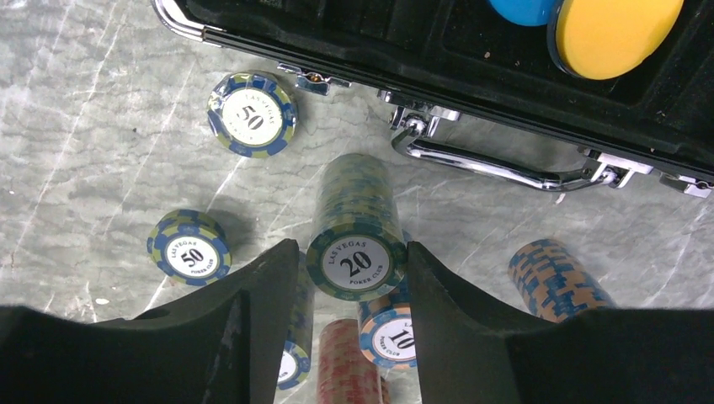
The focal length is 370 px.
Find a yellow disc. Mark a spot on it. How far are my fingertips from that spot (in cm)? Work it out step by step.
Where the fingertips would meet: pixel (349, 246), depth ≈ 14.9 cm
Yellow disc: pixel (610, 33), depth ≈ 14.7 cm
Forward = object depth - fingertip depth = 14.7 - 14.9 = -0.2 cm
Right of the fingertips ≈ 10.7 cm
Down from the fingertips ≈ -8.7 cm
Straight-line distance = sqrt(forward^2 + right^2 + down^2) = sqrt((-0.2)^2 + 10.7^2 + (-8.7)^2) = 13.8 cm
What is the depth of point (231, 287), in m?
0.092
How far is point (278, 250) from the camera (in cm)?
12.5
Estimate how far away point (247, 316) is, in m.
0.085
